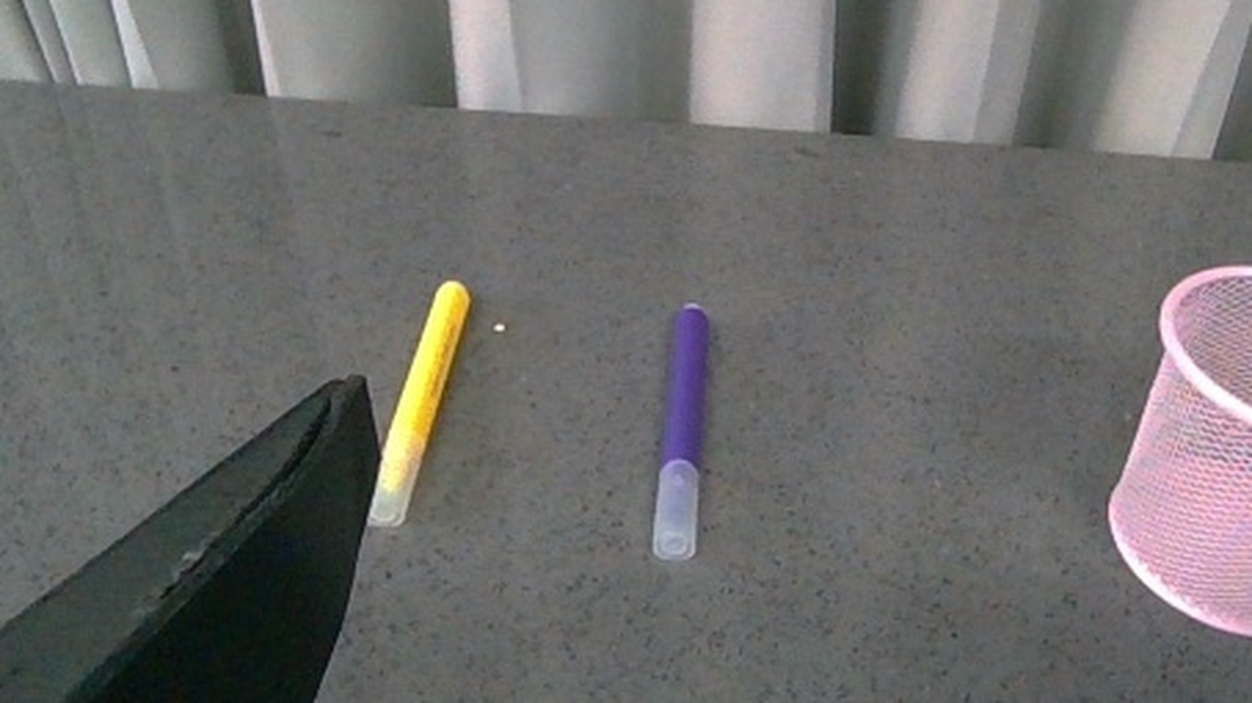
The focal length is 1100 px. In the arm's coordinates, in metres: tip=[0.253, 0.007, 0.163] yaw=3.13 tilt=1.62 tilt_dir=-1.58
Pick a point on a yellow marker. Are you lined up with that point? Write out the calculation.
Yellow marker: pixel (406, 445)
Going straight down, the gripper lands: below the picture
Gap right in the picture ≈ -0.121 m
Gap up in the picture ≈ 0.254 m
Picture right, in the arm's axes = (cos(yaw), sin(yaw)) = (cos(3.13), sin(3.13)) = (-1.000, 0.012)
Picture up, in the arm's axes = (-sin(yaw), cos(yaw)) = (-0.012, -1.000)
Move = gap right × picture right + gap up × picture up = -0.121 × (-1.000, 0.012) + 0.254 × (-0.012, -1.000) = (0.118, -0.255) m
Goal = tip + move = (0.253, 0.007) + (0.118, -0.255) = (0.371, -0.248) m
Distance to move = √(0.118² + (-0.255)²) = 0.281 m
Lined up (within 0.02 m)? 0.281 ≥ 0.02, so no
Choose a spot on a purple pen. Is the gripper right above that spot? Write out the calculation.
Purple pen: pixel (682, 450)
Going straight down, the gripper lands: below the picture
Gap right in the picture ≈ -0.014 m
Gap up in the picture ≈ 0.258 m
Picture right, in the arm's axes = (cos(yaw), sin(yaw)) = (cos(3.13), sin(3.13)) = (-1.000, 0.012)
Picture up, in the arm's axes = (-sin(yaw), cos(yaw)) = (-0.012, -1.000)
Move = gap right × picture right + gap up × picture up = -0.014 × (-1.000, 0.012) + 0.258 × (-0.012, -1.000) = (0.011, -0.258) m
Goal = tip + move = (0.253, 0.007) + (0.011, -0.258) = (0.264, -0.251) m
Distance to move = √(0.011² + (-0.258)²) = 0.258 m
Lined up (within 0.02 m)? 0.258 ≥ 0.02, so no
